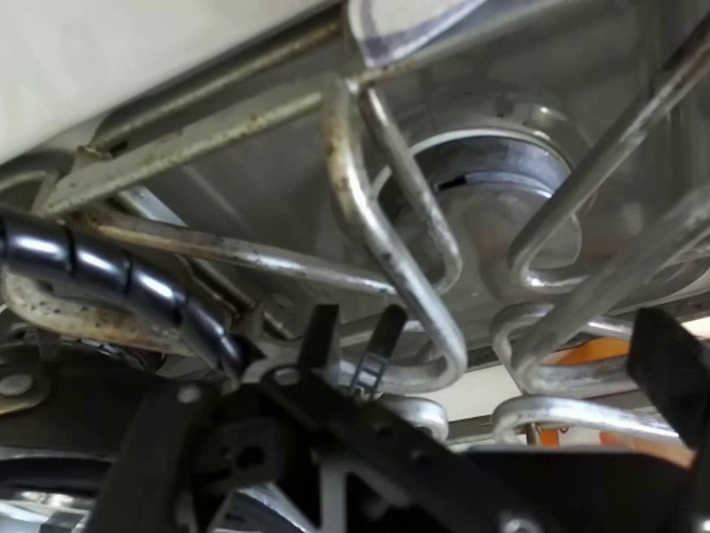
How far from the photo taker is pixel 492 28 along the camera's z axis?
0.350 ft

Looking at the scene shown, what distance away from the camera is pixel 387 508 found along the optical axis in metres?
0.083

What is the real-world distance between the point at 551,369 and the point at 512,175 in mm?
70

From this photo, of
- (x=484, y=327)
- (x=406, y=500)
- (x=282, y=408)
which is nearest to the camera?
(x=406, y=500)

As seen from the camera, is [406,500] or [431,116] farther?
[431,116]

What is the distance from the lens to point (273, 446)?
0.353 feet

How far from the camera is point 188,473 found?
0.089 m

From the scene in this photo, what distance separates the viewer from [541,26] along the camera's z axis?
17.0cm

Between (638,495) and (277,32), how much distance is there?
144 millimetres

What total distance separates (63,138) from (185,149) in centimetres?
7.6

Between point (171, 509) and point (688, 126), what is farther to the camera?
point (688, 126)

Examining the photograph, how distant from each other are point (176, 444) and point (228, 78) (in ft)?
0.357

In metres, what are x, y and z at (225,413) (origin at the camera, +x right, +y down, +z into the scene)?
(-0.026, 0.030, 0.111)

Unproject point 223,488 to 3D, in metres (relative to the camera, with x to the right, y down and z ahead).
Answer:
(-0.025, 0.043, 0.106)

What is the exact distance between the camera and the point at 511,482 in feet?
0.284

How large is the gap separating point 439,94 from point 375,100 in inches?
2.55

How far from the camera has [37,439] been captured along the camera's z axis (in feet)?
0.596

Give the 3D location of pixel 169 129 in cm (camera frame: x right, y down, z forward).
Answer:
(-5.7, -4.2, 17.2)

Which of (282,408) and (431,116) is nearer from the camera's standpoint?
(282,408)

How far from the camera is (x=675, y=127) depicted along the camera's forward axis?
7.68 inches

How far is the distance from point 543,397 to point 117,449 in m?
0.143

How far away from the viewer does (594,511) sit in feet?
0.265

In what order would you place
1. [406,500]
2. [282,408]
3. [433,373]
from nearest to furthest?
[406,500]
[282,408]
[433,373]
